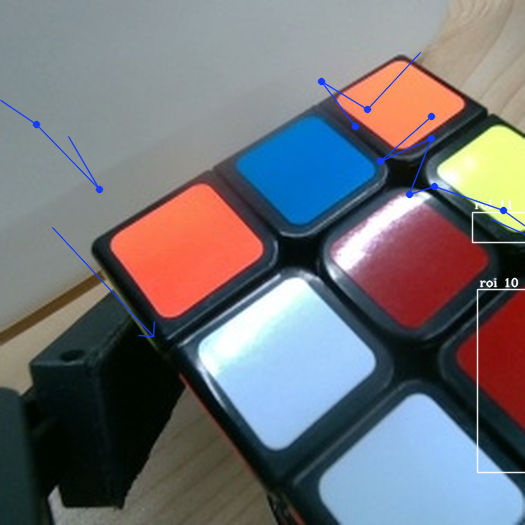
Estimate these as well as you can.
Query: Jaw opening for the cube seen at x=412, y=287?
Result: ~1.5cm
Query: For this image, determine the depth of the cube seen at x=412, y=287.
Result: ~5.0cm
